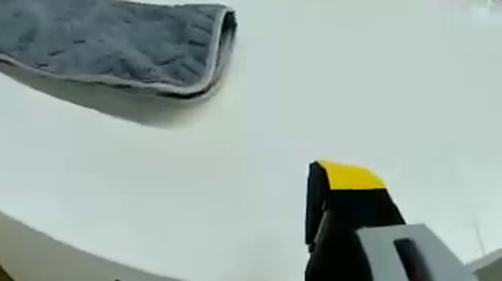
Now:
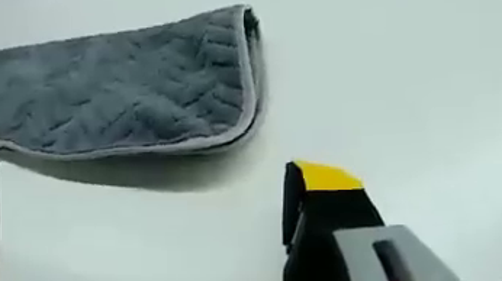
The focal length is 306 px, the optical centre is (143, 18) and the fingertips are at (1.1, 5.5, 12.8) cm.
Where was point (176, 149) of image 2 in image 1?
[145, 87]
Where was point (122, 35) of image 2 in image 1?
[125, 3]
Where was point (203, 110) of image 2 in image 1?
[172, 70]
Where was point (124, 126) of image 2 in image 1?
[108, 65]
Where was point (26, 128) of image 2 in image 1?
[26, 50]
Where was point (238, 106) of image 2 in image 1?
[199, 75]
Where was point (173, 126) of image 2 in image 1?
[146, 74]
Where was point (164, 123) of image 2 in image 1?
[140, 71]
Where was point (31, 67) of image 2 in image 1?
[38, 7]
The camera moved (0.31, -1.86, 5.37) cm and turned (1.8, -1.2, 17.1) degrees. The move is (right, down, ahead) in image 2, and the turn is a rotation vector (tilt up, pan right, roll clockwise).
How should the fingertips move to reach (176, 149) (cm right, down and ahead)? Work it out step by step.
Match in image 1: (145, 87)
Lens distortion: too large to triangulate
Depth: about 15.4 cm
Right of the camera: about 1.8 cm
Down from the camera: about 7.1 cm
Offset = (right, down, depth) - fingertips = (1.8, 7.1, 15.4) - (1.1, 5.5, 12.8) = (0.7, 1.6, 2.6) cm
Would closing now pinch that exact spot? no
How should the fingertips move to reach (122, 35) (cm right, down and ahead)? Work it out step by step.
Match in image 1: (125, 3)
Lens distortion: small
With the camera's turn undone = (125, 3) rotated by (-1.8, 1.2, -17.1) degrees = (129, 17)
Disparity in y = 17 - 35 = -18 px
Pixels from centre = 17 - 18 = -1 px
Depth = (focal length * move down - pixels from centre * move ahead) / disparity = (306 * (-1.86) - (-1) * 5.37) / (-18) = (-569.16 - (-5.37)) / (-18) = -563.79 / (-18) = 31.3 cm
Right of the camera = (x - centre x) * depth / focal length = (122 - 143) * 31.3 / 306 = -2.1 cm
Down from the camera = (y - centre y) * depth / focal length = (35 - 18) * 31.3 / 306 = 1.7 cm
Offset = (right, down, depth) - fingertips = (-2.1, 1.7, 31.3) - (1.1, 5.5, 12.8) = (-3.2, -3.8, 18.5) cm
Would closing now pinch that exact spot? no
